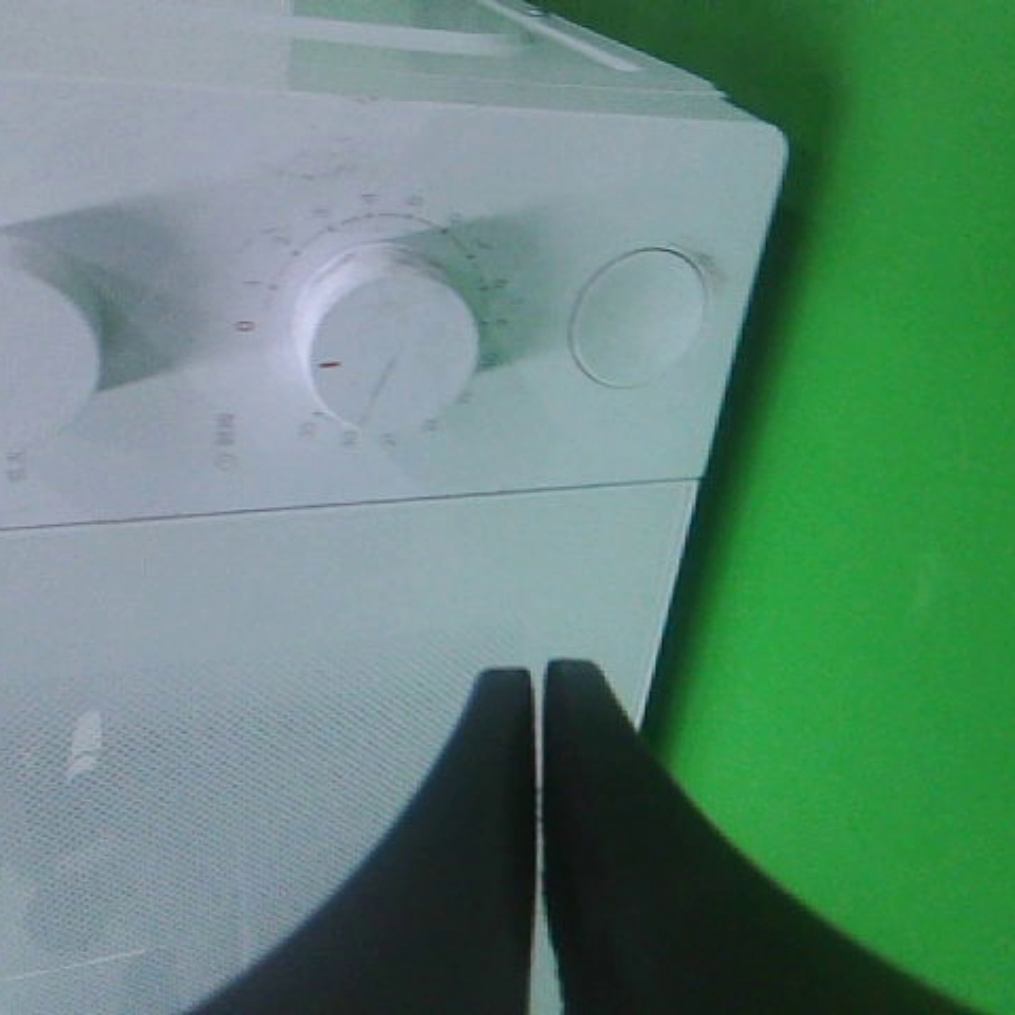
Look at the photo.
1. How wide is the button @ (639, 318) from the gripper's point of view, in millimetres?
roughly 35 mm
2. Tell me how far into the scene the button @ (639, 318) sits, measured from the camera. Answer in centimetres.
roughly 24.4 cm
